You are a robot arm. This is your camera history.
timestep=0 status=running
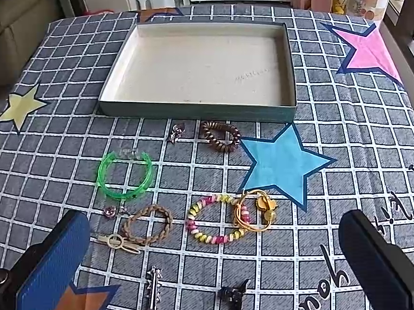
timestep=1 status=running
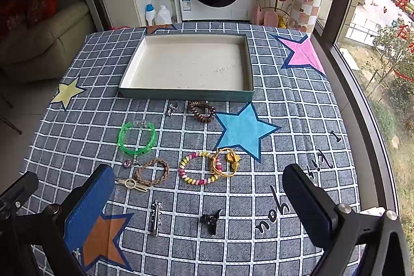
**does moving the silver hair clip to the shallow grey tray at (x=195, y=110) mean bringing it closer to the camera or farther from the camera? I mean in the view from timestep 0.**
Farther

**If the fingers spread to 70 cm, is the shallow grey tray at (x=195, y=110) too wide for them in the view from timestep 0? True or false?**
False

